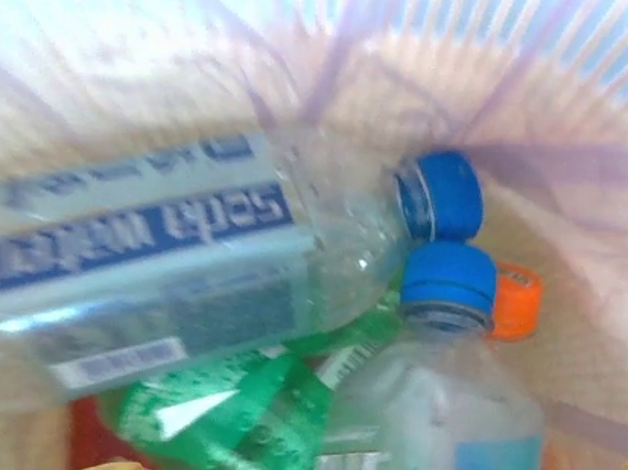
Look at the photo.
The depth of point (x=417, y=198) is 194 mm.
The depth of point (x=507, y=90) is 162 mm.
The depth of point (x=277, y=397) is 207 mm.
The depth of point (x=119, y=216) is 167 mm.
